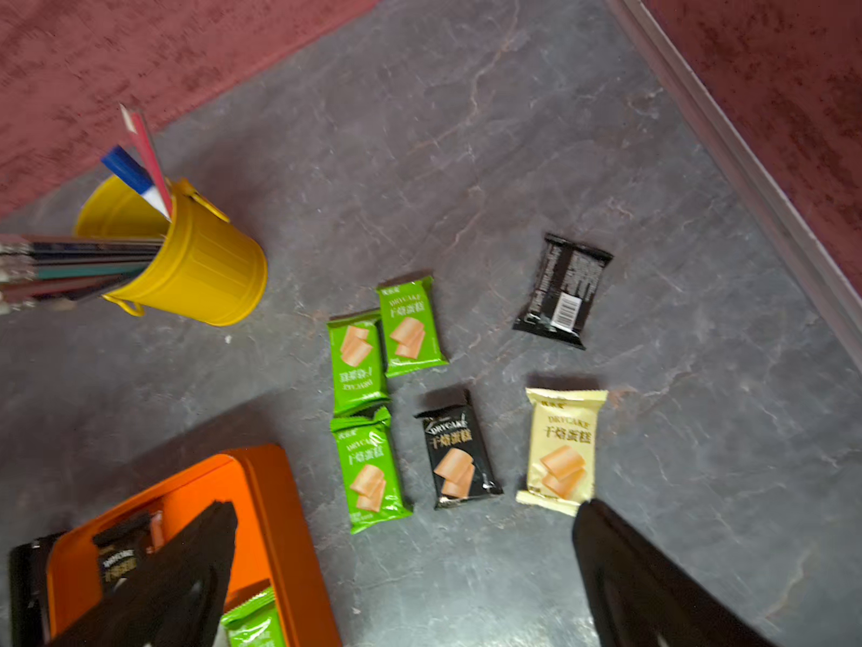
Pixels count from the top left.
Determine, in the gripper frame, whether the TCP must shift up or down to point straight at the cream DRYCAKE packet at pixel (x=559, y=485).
Move down.
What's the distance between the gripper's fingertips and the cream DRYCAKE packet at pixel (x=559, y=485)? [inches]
That's about 8.0 in.
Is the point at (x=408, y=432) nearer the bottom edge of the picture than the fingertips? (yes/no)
No.
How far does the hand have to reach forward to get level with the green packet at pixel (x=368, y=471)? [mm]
Roughly 144 mm.
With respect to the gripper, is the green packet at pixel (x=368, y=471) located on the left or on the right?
Left, I think.
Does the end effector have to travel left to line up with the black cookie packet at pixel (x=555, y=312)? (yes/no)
No
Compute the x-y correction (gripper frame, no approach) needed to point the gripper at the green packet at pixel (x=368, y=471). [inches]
The sideways and vertical offset from the gripper's axis to the green packet at pixel (x=368, y=471) is 1.0 in to the left and 5.6 in down.
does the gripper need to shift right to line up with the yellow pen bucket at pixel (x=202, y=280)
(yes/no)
No
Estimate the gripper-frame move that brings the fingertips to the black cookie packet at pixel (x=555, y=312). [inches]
The gripper should go 4.6 in to the right, 1.3 in down and 7.5 in forward.
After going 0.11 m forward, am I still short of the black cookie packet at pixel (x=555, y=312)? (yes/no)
Yes
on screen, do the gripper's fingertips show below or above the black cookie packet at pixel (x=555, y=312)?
In the photo, the gripper's fingertips are below the black cookie packet at pixel (x=555, y=312).
